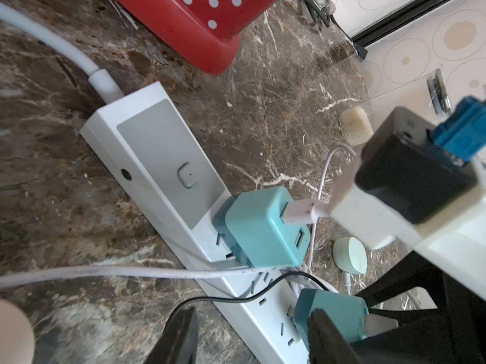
(1) How far is the teal charger near 272,243 from my fingertips?
Solution: 4.8 cm.
